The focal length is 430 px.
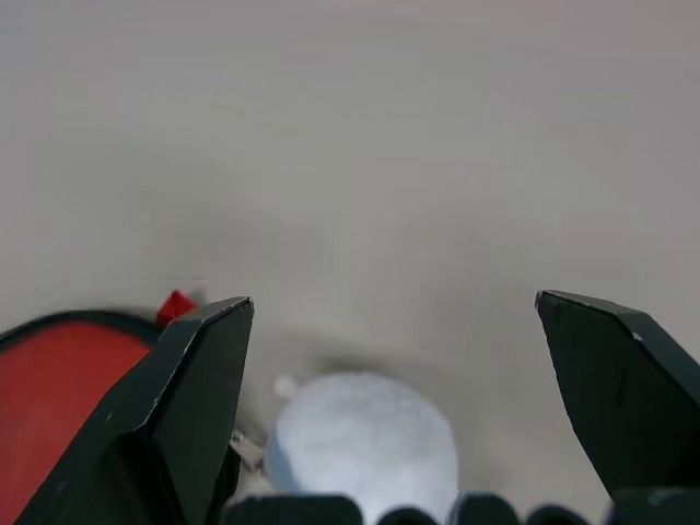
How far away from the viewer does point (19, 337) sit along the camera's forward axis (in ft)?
0.781

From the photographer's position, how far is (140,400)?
0.202 ft

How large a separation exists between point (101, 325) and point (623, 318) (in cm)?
24.7

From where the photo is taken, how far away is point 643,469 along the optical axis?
0.068m

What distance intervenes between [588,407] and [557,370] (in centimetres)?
1.4

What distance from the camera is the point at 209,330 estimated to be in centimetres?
7.7

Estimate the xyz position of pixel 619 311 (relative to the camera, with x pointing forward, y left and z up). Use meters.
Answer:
(0.079, -0.051, -0.009)

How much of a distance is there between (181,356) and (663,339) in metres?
0.079

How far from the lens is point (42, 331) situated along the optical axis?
0.239 metres

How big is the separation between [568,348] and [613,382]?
0.62 inches

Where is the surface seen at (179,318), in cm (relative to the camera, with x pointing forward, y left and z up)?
(8.0, 3.1, -1.1)

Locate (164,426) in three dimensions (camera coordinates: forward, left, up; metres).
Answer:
(0.061, 0.025, -0.023)

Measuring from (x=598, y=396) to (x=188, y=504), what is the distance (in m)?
0.073

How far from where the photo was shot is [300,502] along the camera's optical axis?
0.172 ft

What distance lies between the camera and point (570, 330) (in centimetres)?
9.0

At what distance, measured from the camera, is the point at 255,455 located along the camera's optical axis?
20.0cm

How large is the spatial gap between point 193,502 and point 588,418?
0.239 ft

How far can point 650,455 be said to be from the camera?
67mm
